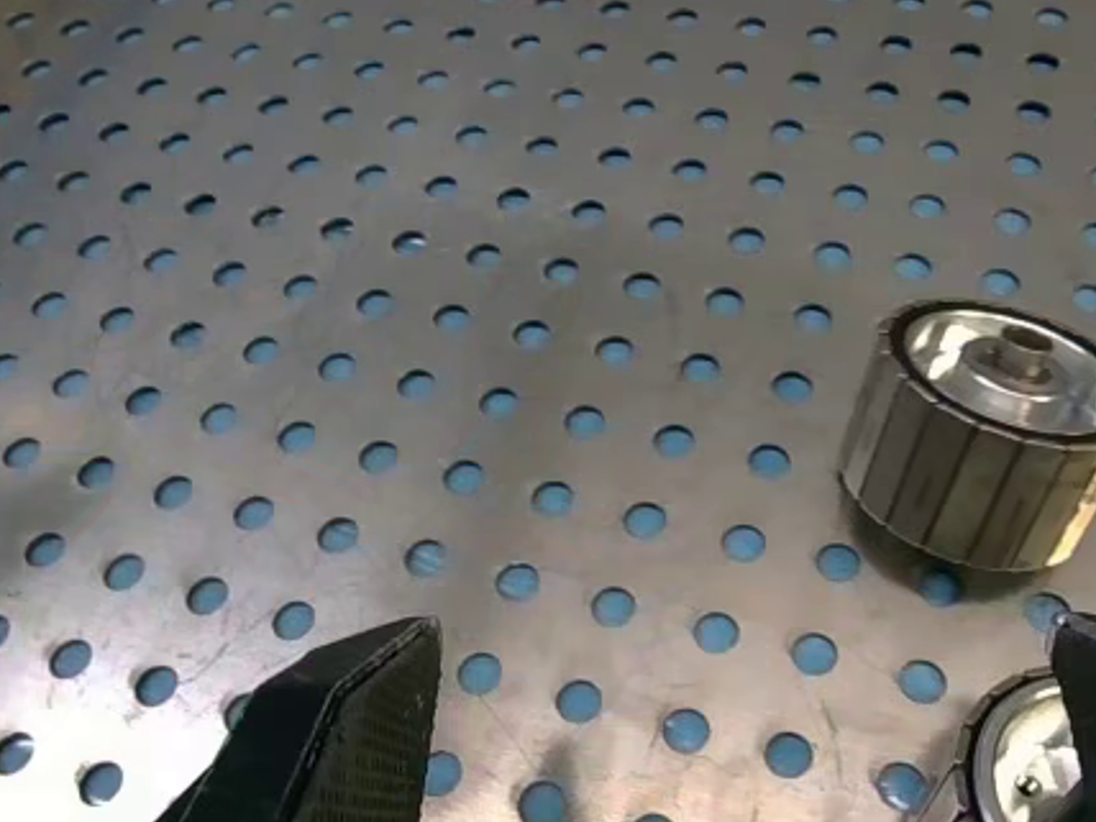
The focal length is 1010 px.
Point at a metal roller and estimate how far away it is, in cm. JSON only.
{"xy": [992, 431], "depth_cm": 13.3}
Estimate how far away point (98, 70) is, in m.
0.23
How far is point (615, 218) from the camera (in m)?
0.20
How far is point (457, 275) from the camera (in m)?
0.19
